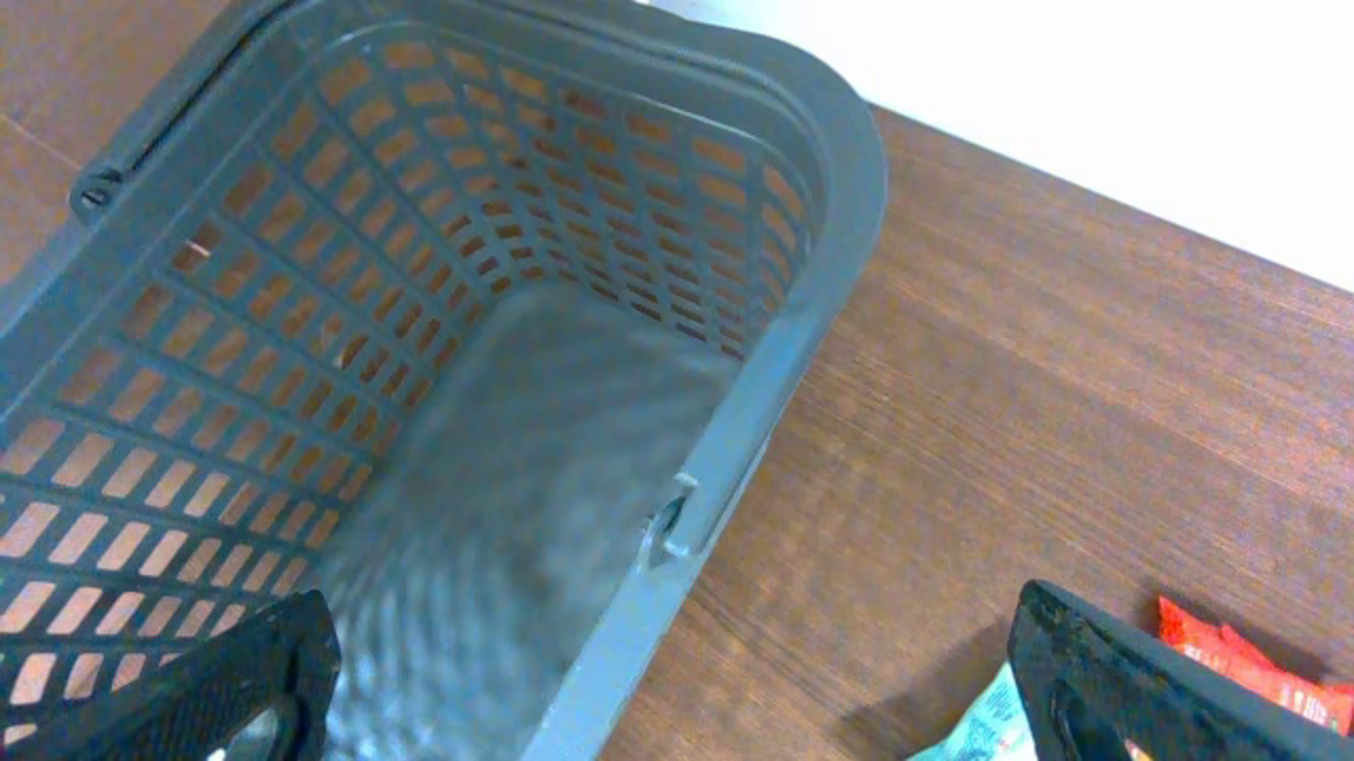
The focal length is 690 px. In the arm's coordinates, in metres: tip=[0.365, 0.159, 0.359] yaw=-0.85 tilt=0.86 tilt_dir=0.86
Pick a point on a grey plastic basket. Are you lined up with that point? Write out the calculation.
Grey plastic basket: at (815, 275)
Spot straight below the gripper: (774, 660)
Gap right in the image ≈ 0.028 m
Gap up in the image ≈ 0.107 m
Image right, in the arm's axes = (cos(yaw), sin(yaw)) = (cos(-0.85), sin(-0.85)) = (0.660, -0.751)
Image up, in the arm's axes = (-sin(yaw), cos(yaw)) = (0.751, 0.660)
Move = gap right × image right + gap up × image up = 0.028 × (0.660, -0.751) + 0.107 × (0.751, 0.660) = (0.099, 0.050) m
Target = tip + move = (0.365, 0.159) + (0.099, 0.050) = (0.464, 0.209) m
Length of the move = √(0.099² + 0.050²) = 0.111 m
Lined up (within 0.02 m)? 0.111 ≥ 0.02, so no
